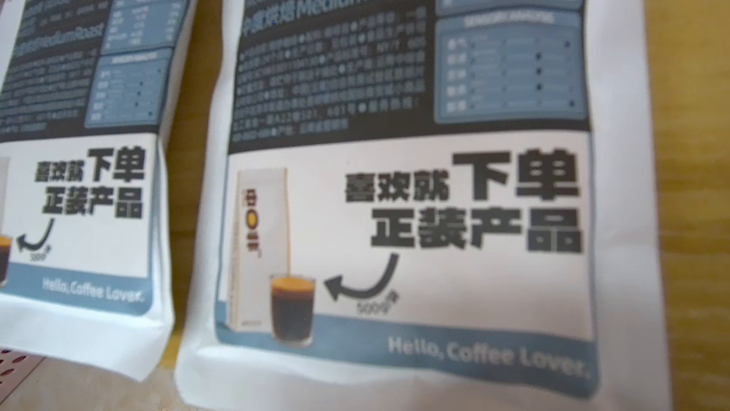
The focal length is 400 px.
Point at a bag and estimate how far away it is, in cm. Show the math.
Location: (432, 80)
Edge pixels: (205, 173), (653, 173)
Size in the image = 653 - 205 = 448 px
Physical size: about 9.5 cm
Distance = focal length * physical size / size in the image = 400 * 9.5 / 448 = 8.5 cm
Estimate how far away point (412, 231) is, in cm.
7.6
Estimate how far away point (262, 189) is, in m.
0.089
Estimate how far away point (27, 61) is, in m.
0.127
